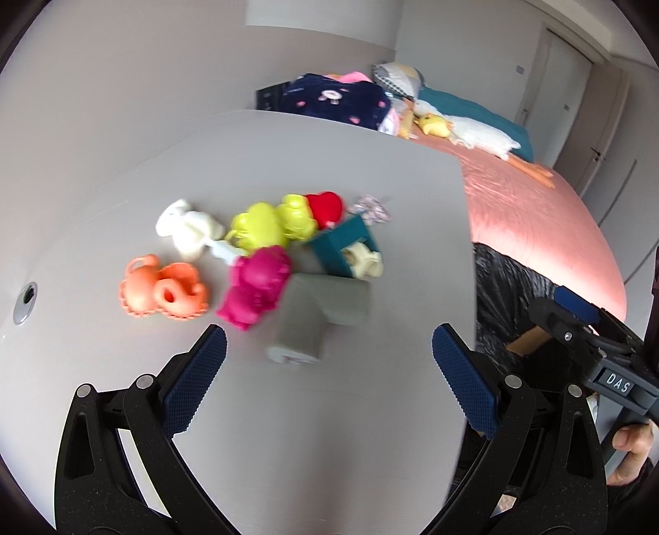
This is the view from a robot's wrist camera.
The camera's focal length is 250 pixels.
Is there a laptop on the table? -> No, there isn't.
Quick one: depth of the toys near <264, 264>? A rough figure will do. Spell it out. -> one hundred sixty-five millimetres
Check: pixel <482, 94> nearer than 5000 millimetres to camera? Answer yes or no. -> yes
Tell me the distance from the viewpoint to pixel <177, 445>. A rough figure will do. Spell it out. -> one hundred eight millimetres
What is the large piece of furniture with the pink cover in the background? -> A bed
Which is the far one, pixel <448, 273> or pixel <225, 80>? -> pixel <225, 80>
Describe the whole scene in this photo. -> A group of small, colourful objects sits together on a pale grey tabletop, with the two dark jaws of a gripper in the foreground. Behind the table is a bed with pink bedding, pillows and other soft items, near a doorway. At the right, a hand is holding another black device.
